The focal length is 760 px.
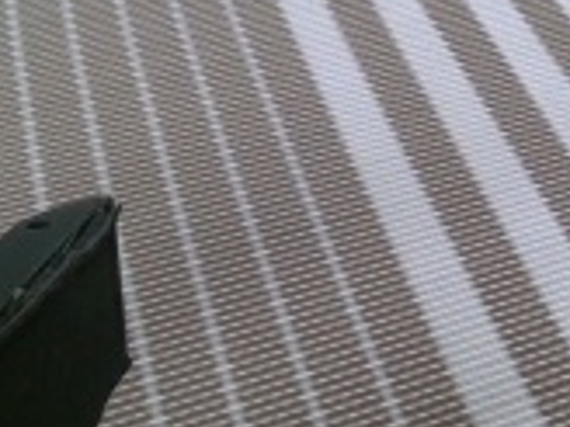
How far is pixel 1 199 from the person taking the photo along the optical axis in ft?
0.516

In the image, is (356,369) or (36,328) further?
(356,369)

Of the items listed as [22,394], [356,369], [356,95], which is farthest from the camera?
[356,95]

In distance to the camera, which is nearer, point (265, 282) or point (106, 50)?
point (265, 282)

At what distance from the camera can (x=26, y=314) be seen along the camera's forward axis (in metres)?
0.072

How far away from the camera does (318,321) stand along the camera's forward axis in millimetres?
139

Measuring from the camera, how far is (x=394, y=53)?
177mm

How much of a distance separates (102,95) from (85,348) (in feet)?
0.327

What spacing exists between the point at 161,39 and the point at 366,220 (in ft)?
0.231

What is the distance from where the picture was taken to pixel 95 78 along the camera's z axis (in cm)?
17.6

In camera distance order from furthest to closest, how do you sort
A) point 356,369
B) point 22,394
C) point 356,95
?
1. point 356,95
2. point 356,369
3. point 22,394

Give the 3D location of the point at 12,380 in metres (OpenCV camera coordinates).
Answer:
(-0.024, 0.015, 0.070)

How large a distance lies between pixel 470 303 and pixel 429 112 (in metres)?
0.048

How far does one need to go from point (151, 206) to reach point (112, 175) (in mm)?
12

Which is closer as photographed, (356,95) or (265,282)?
(265,282)

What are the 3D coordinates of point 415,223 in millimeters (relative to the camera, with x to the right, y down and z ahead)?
(26, 2, 150)

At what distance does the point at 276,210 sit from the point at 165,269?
2.5cm

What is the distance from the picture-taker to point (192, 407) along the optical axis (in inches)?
5.15

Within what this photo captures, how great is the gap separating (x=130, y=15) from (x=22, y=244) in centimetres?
11.7

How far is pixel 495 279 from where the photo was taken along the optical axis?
0.142 meters

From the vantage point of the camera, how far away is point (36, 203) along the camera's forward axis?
157mm

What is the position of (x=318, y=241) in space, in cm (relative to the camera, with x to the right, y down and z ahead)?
(0.7, 0.5, 14.8)

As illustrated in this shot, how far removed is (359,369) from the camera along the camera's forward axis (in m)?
0.133
